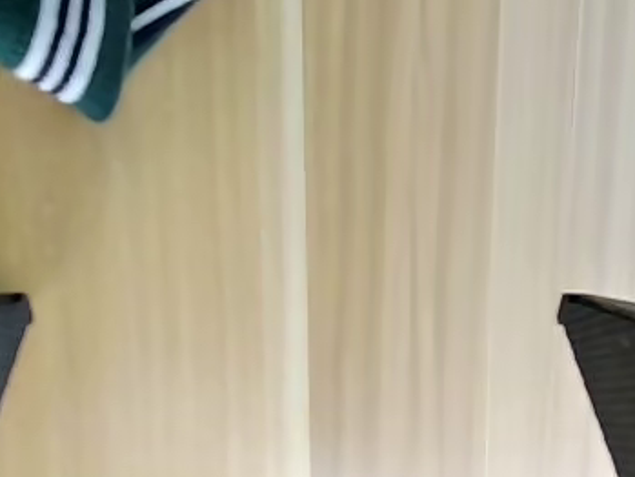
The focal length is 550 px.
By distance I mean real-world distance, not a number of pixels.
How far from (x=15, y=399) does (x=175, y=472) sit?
4.6cm

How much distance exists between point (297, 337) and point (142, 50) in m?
0.09

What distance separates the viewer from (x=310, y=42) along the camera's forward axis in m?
0.16

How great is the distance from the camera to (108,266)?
109mm

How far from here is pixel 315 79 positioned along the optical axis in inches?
6.34

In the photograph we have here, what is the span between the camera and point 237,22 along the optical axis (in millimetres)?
134

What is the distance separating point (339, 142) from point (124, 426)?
103 mm

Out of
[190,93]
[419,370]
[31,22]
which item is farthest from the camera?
[419,370]

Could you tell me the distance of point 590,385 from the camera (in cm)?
9.3

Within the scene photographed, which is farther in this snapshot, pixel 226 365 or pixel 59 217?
pixel 226 365

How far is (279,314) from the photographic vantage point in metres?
0.15

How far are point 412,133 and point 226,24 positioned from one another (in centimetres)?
9.4

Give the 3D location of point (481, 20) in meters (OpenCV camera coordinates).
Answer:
(0.066, -0.089, 0.244)

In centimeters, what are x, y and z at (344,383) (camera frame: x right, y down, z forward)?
(0.9, 4.8, 18.3)

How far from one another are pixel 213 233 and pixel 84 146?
3.9 centimetres

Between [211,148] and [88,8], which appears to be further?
[211,148]

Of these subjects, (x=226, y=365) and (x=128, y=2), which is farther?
(x=226, y=365)

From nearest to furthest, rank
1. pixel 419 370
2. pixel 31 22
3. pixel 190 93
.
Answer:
1. pixel 31 22
2. pixel 190 93
3. pixel 419 370

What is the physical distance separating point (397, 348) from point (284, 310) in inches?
2.67

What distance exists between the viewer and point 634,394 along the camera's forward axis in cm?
8.2

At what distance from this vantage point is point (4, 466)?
0.09 metres

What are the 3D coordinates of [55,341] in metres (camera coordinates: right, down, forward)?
(-0.050, 0.020, 0.100)

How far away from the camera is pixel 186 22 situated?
0.397ft
